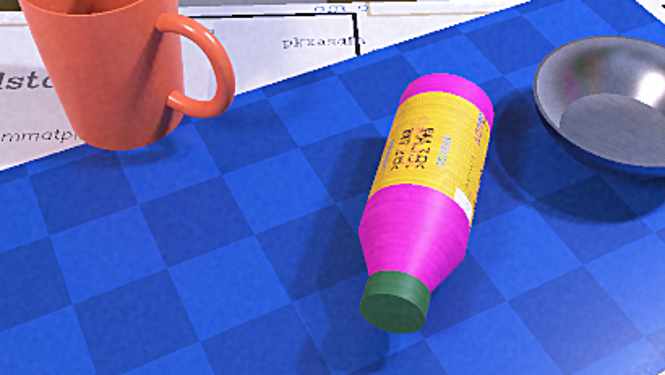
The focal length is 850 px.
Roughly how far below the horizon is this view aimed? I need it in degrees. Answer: about 48 degrees
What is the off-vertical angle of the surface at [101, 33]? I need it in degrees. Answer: about 2 degrees
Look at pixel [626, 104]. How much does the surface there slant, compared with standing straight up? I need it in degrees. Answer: about 89 degrees
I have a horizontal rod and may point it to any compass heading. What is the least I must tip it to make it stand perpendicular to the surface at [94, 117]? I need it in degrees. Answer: about 5 degrees
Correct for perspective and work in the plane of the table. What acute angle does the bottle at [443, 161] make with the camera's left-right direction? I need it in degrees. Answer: about 74 degrees
